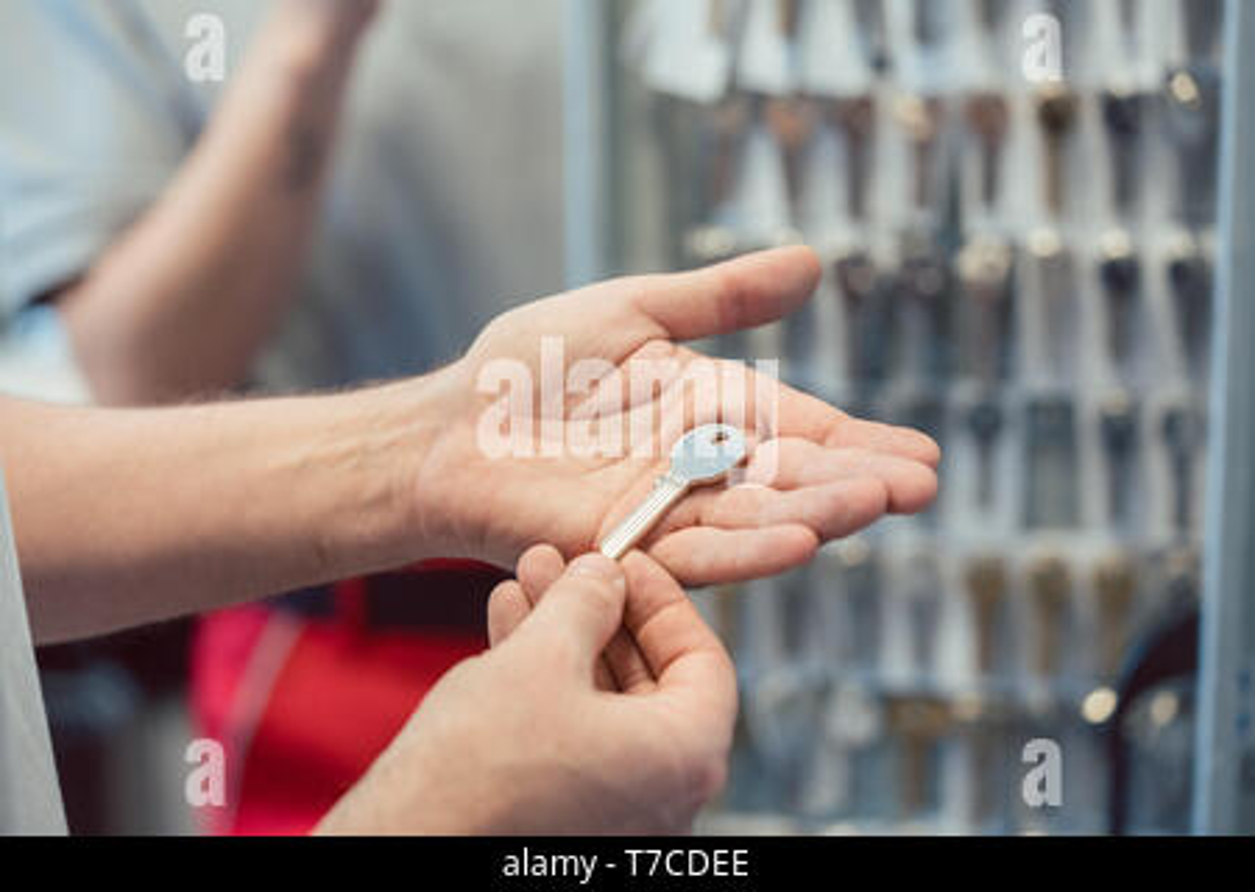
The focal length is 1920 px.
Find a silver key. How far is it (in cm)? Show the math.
Position in the image: (679, 480)
Edges: (606, 556), (734, 427)
Size in the image = √((734 - 606)² + (556 - 427)²) = 182 px
Physical size ≈ 5.5 cm
Distance from the camera = focal length × physical size / size in the image = 1920 × 5.5 / 182 = 58.0 cm
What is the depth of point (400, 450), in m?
0.641
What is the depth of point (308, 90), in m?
0.853
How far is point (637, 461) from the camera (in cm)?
59.5
